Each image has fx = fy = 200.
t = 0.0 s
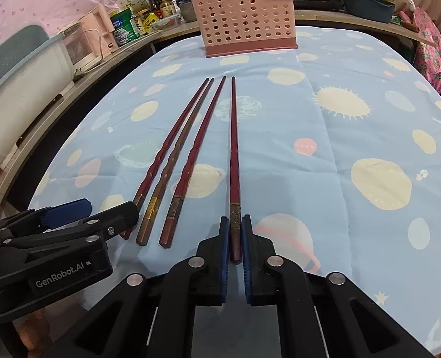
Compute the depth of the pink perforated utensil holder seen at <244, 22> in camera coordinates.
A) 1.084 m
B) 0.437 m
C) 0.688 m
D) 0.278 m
D
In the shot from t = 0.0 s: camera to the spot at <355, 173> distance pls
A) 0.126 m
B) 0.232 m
A
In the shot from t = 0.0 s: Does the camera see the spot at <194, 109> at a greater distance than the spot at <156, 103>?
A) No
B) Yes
A
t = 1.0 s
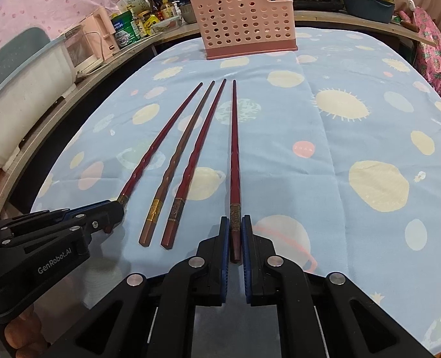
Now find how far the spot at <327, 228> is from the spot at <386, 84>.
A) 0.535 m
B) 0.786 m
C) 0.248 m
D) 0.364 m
C
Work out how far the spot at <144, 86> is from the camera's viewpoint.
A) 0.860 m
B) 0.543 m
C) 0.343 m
C
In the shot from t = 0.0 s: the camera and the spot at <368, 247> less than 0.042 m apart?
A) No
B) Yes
A
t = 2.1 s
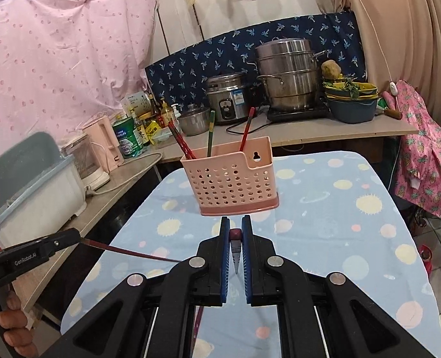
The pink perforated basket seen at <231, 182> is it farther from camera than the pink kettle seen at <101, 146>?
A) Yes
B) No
B
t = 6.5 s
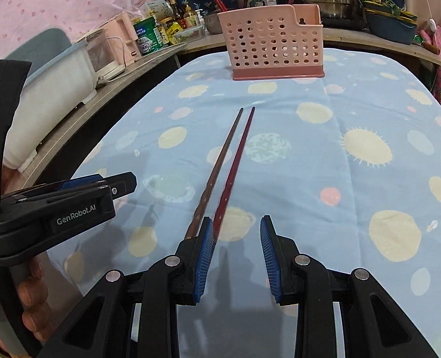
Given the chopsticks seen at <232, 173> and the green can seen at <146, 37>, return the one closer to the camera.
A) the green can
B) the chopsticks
B
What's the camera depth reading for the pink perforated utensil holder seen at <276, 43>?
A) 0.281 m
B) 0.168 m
A
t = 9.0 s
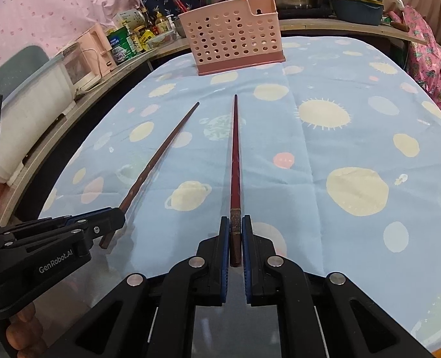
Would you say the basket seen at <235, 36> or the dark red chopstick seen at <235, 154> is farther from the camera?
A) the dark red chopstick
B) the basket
B
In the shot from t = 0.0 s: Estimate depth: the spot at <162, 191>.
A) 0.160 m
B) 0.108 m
A
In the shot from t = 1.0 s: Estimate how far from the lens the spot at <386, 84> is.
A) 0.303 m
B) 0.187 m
B
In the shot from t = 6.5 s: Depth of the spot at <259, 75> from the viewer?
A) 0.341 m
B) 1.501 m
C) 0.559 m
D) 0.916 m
A
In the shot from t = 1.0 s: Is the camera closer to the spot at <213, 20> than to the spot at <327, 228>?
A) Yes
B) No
B
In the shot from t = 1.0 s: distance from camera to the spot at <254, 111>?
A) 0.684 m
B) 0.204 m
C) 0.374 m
B
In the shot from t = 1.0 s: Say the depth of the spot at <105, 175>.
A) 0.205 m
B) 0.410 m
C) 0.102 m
A
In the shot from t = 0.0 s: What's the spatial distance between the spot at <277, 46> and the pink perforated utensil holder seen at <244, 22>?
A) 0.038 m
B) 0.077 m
B
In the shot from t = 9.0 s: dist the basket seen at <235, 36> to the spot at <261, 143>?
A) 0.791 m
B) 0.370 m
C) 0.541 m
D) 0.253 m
D
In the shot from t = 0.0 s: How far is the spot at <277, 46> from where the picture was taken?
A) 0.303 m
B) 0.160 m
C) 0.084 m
A
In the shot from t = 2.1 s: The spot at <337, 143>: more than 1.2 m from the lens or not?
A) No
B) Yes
A
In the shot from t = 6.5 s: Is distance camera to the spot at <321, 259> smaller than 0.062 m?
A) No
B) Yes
A
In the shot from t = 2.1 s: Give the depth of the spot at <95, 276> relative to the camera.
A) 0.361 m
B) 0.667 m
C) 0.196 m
A
